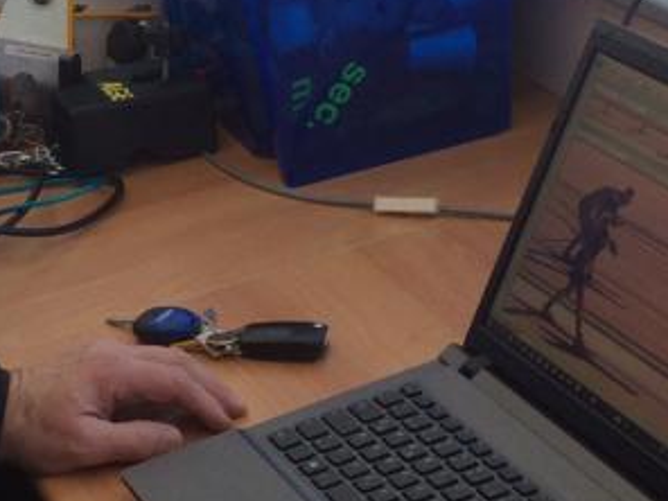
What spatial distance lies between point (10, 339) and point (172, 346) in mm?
133

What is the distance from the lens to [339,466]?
1.06 m

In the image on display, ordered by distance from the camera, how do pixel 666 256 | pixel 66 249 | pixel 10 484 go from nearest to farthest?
pixel 666 256
pixel 66 249
pixel 10 484

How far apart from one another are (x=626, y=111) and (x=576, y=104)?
4 centimetres

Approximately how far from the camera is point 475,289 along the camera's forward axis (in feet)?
4.22

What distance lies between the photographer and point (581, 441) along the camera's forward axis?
1075mm

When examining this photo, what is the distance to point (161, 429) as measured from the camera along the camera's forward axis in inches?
42.9

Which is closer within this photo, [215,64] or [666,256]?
[666,256]

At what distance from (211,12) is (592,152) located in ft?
1.81

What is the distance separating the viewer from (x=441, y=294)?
1281 millimetres

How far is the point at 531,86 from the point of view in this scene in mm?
1619

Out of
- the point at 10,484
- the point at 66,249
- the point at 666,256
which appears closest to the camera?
the point at 666,256

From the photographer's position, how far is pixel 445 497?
3.40ft

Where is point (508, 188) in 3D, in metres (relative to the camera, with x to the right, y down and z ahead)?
(0.15, -0.06, 1.44)

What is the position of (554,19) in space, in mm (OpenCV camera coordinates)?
(213, -227, 1575)

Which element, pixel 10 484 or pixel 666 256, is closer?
pixel 666 256

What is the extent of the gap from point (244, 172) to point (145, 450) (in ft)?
1.46

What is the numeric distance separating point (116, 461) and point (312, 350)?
0.61ft

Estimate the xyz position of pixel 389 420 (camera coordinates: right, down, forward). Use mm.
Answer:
(37, 116, 1102)

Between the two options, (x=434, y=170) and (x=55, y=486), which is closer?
(x=55, y=486)

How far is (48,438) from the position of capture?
3.56ft

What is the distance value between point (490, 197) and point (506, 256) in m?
0.29

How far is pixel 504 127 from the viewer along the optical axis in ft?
5.06
